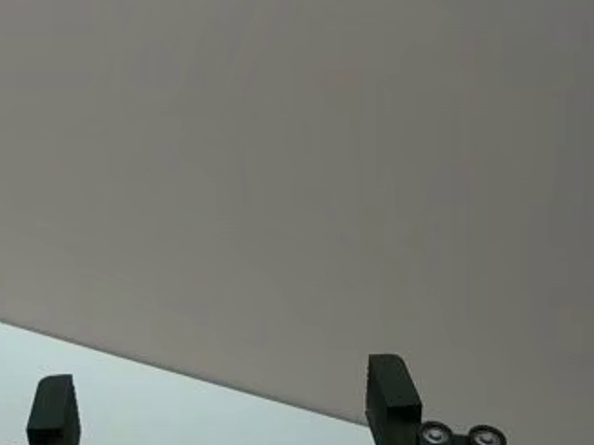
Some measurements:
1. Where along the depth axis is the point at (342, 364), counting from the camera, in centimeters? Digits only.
51.5
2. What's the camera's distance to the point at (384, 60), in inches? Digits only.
16.4
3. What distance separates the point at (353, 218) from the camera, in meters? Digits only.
0.466
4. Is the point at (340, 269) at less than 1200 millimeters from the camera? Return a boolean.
True
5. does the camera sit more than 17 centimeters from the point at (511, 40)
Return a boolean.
True
